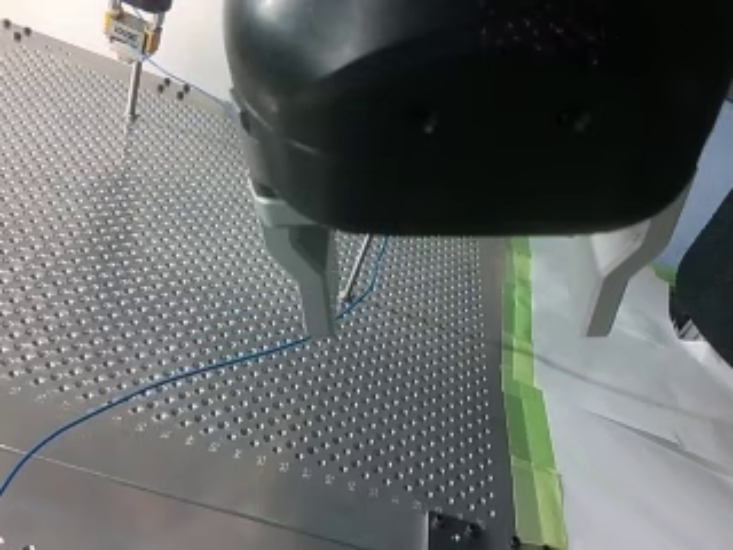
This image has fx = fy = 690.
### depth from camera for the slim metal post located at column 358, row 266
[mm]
About 819 mm

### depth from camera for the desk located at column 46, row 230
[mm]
About 728 mm

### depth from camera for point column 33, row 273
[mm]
About 672 mm

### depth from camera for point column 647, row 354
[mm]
About 954 mm

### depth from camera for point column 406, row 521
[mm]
About 578 mm

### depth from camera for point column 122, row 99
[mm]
About 1002 mm

